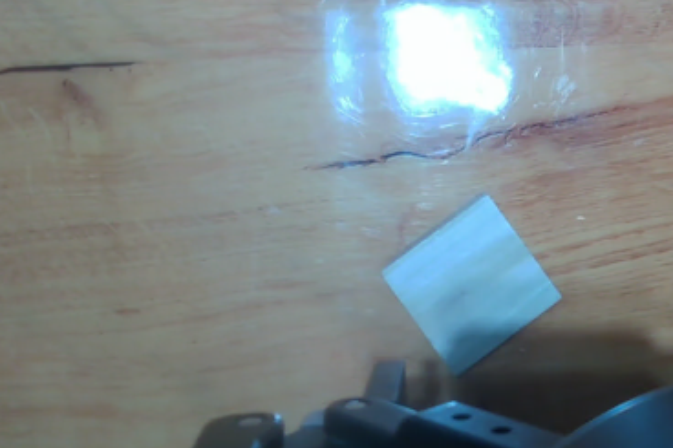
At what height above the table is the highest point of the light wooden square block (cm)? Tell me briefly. Its top is 5.9 cm up.
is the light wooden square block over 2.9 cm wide Yes
